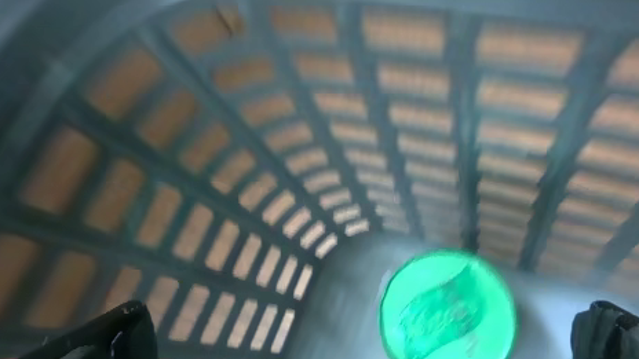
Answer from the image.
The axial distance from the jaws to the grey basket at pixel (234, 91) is 0.100 m.
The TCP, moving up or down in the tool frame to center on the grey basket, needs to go 0.021 m up.
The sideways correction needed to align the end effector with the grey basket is 0.053 m to the left.
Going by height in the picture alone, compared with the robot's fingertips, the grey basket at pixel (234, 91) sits higher.
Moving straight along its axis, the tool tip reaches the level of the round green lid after 0.088 m.
